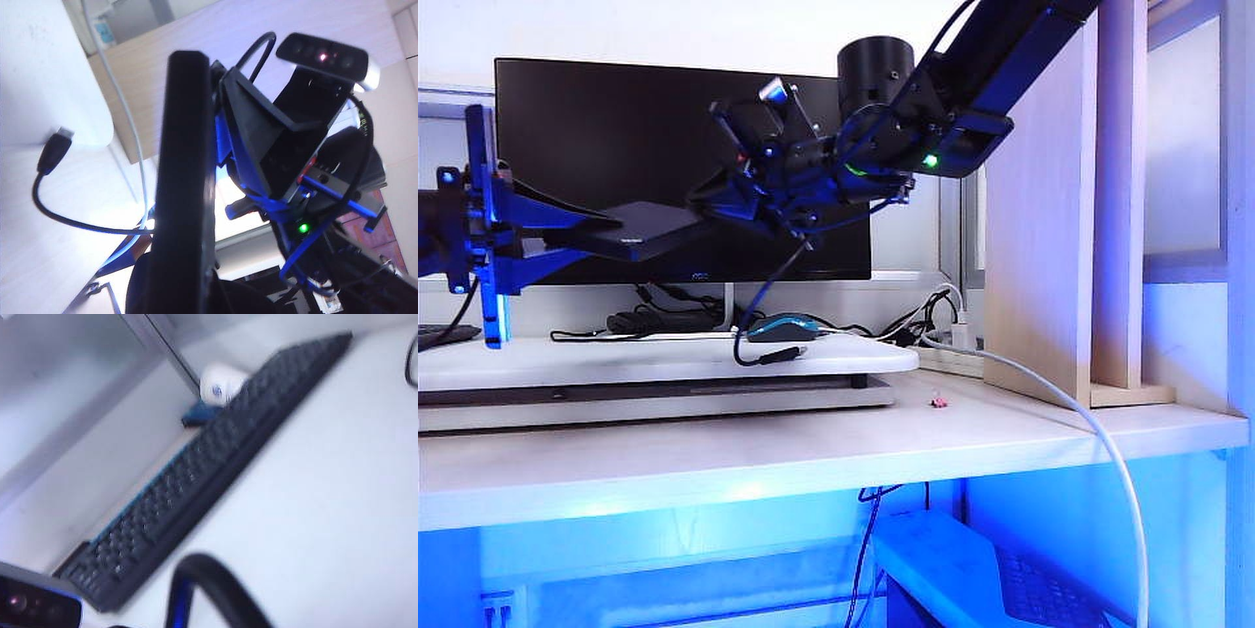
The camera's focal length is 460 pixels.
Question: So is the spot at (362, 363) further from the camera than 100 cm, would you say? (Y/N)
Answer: N.

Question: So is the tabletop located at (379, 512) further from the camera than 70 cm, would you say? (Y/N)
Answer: N.

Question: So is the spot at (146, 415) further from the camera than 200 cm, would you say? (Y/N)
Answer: N.

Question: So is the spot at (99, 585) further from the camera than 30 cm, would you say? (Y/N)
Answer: Y.

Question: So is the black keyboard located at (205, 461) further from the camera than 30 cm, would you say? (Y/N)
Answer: Y.

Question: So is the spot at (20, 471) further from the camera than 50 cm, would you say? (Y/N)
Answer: Y.

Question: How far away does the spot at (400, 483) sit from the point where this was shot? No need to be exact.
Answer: 35 cm.

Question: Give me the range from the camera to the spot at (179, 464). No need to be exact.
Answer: 59 cm.

